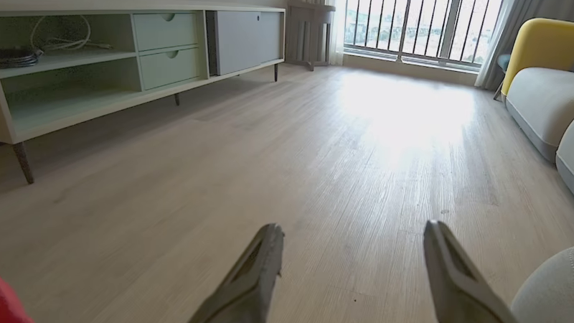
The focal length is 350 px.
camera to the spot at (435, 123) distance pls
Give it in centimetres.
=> About 207.1 centimetres.
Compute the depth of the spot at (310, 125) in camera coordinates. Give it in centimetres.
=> Around 190.7 centimetres.
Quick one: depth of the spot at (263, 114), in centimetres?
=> Around 206.6 centimetres.
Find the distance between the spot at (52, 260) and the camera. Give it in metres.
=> I'd say 0.922 metres.
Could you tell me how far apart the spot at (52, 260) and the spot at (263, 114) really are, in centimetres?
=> The distance is about 131.7 centimetres.
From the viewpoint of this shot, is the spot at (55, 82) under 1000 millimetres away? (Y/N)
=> N.
